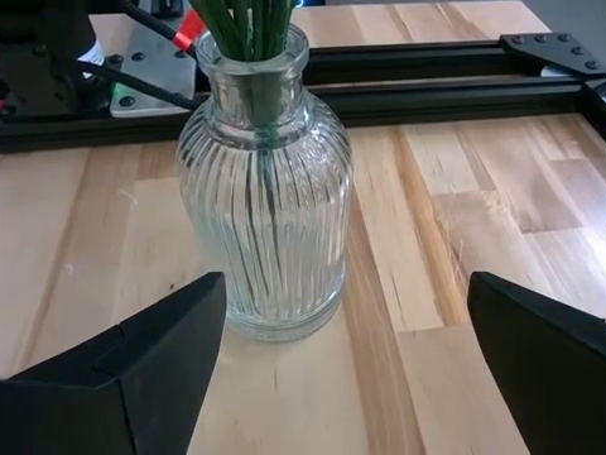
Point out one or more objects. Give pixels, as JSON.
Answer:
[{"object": "clear ribbed vase", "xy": [267, 190]}]

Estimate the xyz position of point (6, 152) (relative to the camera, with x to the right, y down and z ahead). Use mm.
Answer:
(-189, -48, 267)

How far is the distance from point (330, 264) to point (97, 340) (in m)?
0.103

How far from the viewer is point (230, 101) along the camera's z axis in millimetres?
118

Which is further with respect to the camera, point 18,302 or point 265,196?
point 18,302

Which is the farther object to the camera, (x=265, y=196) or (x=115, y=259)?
(x=115, y=259)

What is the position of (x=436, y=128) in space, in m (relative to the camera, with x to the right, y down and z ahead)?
(0.094, -0.070, 0.283)

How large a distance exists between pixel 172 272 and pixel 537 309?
0.174m

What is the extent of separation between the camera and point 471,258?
0.708 feet

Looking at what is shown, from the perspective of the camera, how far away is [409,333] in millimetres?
190

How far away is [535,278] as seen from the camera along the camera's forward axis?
8.17 inches

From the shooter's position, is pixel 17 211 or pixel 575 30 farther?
pixel 575 30

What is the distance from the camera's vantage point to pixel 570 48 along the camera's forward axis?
12.08 inches

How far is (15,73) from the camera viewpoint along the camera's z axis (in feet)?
0.766

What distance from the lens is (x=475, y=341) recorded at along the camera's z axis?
187mm

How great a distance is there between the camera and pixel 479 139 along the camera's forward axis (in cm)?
27.6

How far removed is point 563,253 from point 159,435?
0.222 m

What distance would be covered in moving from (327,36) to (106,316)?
0.291 meters
